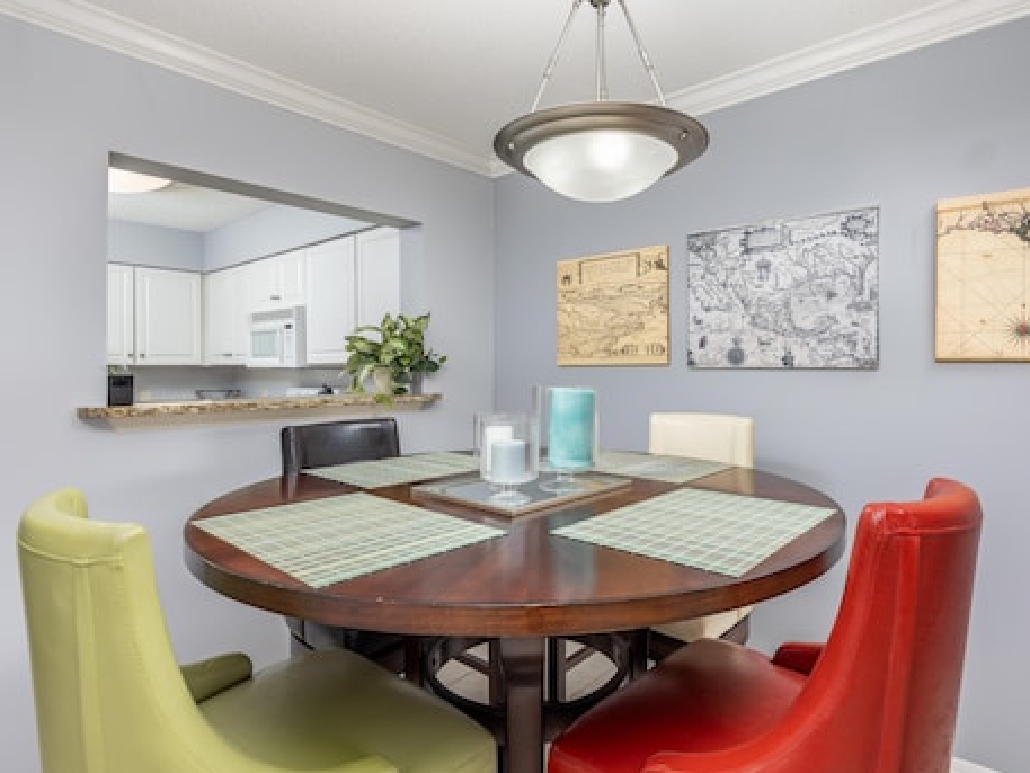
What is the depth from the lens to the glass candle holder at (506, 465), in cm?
140.3
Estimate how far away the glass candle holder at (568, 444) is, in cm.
150.7
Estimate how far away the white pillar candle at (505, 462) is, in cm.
135.8
